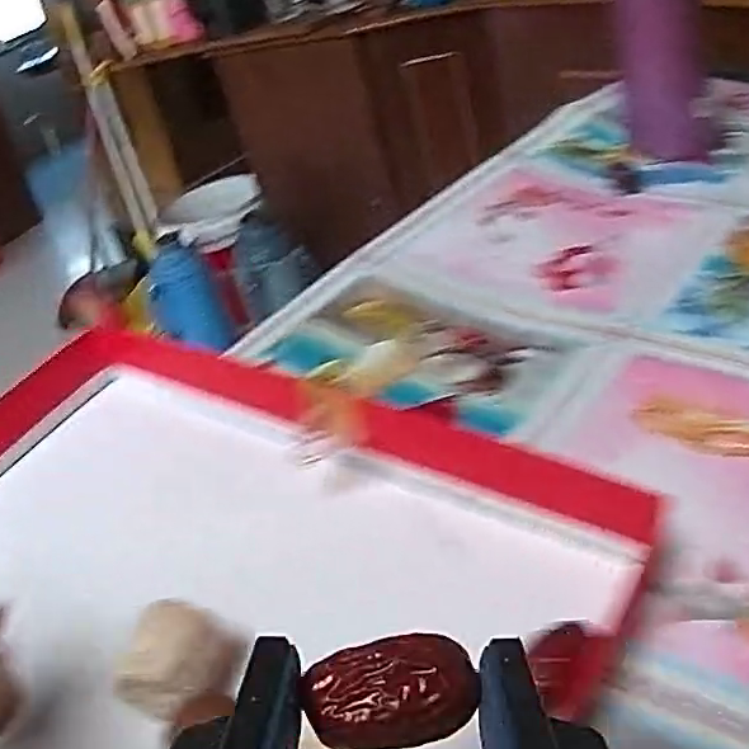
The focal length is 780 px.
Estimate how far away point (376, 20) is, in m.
1.30
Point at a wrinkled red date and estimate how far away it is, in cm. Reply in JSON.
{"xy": [400, 689], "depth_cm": 11.1}
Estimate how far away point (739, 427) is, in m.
0.26
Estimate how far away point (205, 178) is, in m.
2.06
